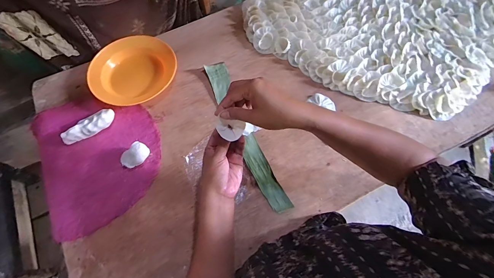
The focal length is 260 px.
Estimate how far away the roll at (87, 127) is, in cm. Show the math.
Edges: (62, 140), (114, 113)
Real size ≈ 13.8 cm
Apparent size = √((114 − 62)² + (140 − 113)²) = 59 px
Depth = focal length × real size ÷ apparent size = 260 × 13.8 ÷ 59 = 60.8 cm
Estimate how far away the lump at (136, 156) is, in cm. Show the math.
Edges: (122, 166), (145, 144)
Real size ≈ 6.9 cm
Apparent size = √((145 − 122)² + (166 − 144)²) = 32 px
Depth = focal length × real size ÷ apparent size = 260 × 6.9 ÷ 32 = 56.1 cm
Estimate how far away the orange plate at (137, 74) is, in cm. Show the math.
Edges: (87, 70), (176, 70)
Real size ≈ 23.4 cm
Apparent size = 176 − 87 = 89 px
Depth = focal length × real size ÷ apparent size = 260 × 23.4 ÷ 89 = 68.4 cm
